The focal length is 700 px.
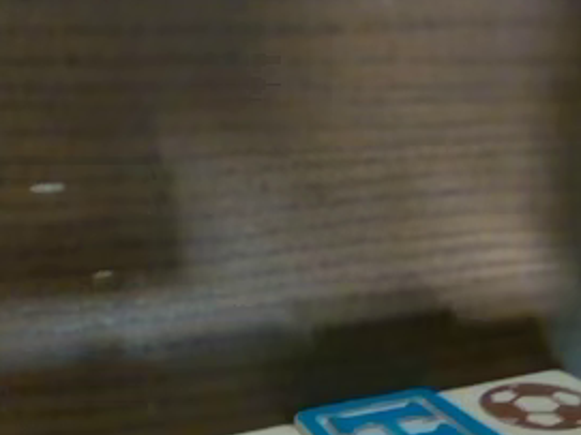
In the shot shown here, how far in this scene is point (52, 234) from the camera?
0.117 metres

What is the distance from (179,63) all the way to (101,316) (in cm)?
4.6

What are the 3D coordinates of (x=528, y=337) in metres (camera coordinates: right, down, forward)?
(0.051, 0.026, 0.154)

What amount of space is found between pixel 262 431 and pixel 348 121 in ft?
0.201

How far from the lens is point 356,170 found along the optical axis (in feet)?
0.443

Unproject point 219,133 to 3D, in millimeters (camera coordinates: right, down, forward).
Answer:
(-13, -15, 125)

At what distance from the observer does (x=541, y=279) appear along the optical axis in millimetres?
153

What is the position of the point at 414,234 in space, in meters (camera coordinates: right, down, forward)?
(0.024, 0.004, 0.141)

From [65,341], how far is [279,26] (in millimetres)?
68

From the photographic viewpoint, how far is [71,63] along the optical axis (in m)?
0.115

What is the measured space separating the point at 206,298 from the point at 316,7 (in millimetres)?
56

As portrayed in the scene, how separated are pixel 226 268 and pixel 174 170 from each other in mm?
21

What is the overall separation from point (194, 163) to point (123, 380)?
41 mm

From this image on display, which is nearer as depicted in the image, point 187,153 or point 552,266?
point 187,153

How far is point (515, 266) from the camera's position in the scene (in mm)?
150

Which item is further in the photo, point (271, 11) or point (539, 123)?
point (539, 123)

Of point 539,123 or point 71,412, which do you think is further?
point 539,123

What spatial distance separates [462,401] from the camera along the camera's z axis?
14.0cm

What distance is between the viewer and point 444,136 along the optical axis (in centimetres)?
14.1

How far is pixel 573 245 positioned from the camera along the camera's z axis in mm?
155

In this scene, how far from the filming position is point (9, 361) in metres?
0.116
